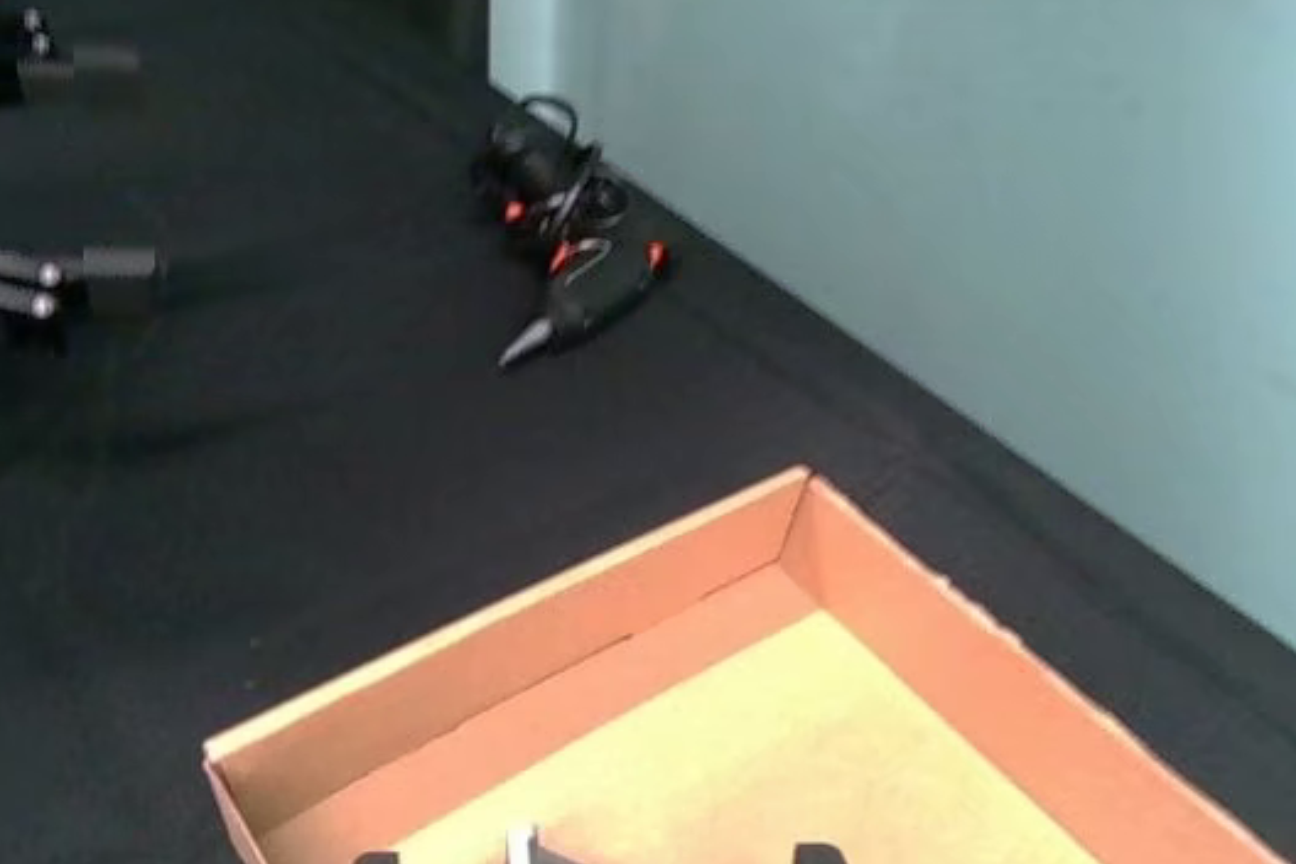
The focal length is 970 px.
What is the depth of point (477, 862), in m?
0.25
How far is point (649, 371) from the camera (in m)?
0.41
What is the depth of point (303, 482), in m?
0.34
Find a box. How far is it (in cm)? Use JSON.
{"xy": [747, 683], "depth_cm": 29.9}
